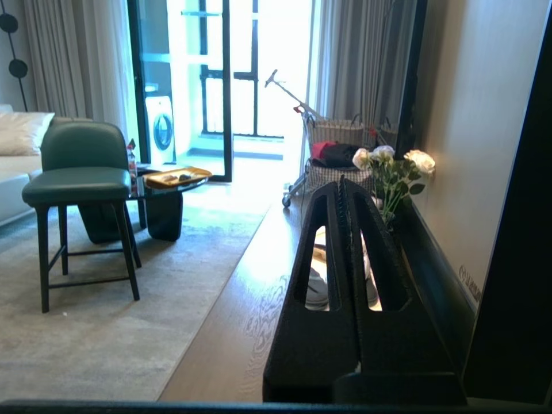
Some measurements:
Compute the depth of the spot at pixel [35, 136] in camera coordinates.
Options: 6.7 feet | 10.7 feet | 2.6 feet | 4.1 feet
10.7 feet
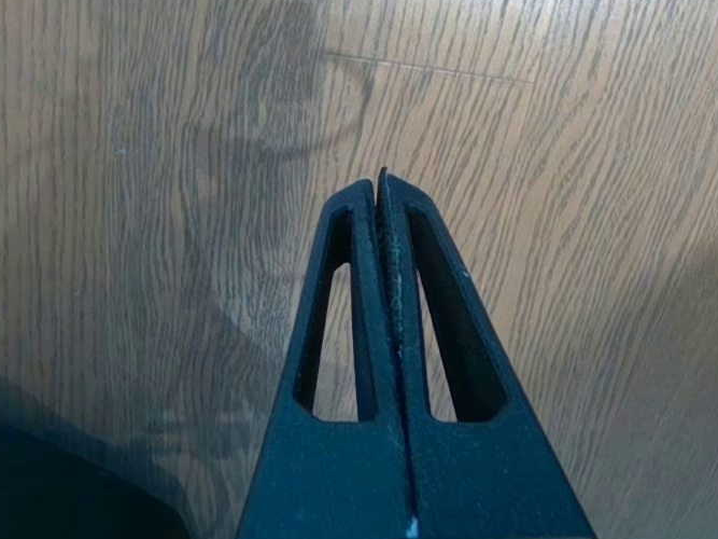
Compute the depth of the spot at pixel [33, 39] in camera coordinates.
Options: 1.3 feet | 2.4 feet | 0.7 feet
1.3 feet
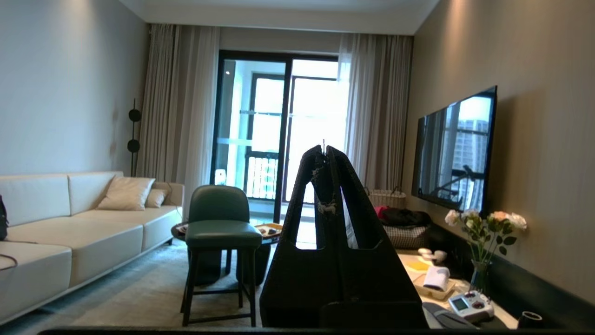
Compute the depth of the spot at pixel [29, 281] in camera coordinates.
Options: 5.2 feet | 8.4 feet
5.2 feet
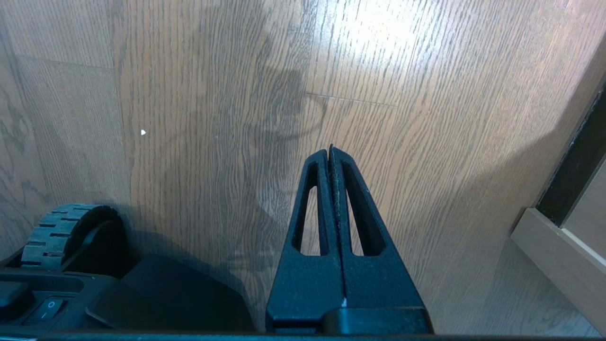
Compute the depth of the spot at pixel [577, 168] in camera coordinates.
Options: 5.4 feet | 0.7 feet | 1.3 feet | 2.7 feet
1.3 feet
